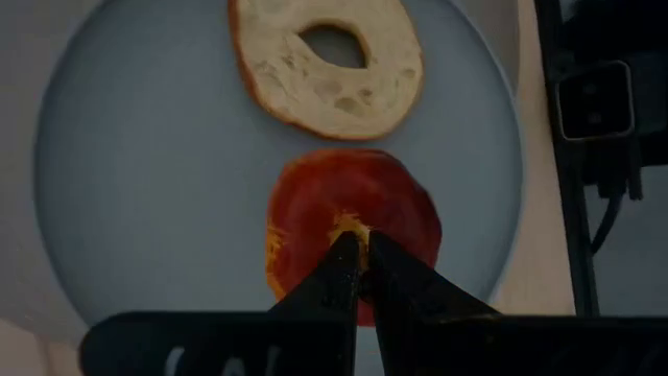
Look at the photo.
Next, the distance between pixel (x=170, y=85) and pixel (x=223, y=186). Measure in m.
0.062
what is distance between pixel (x=523, y=75) and the plate at (x=137, y=178)
Measure in m.
0.257
What distance separates the plate at (x=137, y=178) from the camera? Measure in m.
0.180
how far away is pixel (x=523, y=75) from the camera in this shot
Measure in m.
0.237
Please determine how far apart pixel (x=294, y=95) and pixel (x=73, y=166) are. Measure in m.
0.119
Seen from the camera, which is farther off, pixel (x=415, y=194) or pixel (x=223, y=186)?
pixel (x=223, y=186)
What's the z-distance of pixel (x=73, y=166) from the camera? Measure in m.
0.171
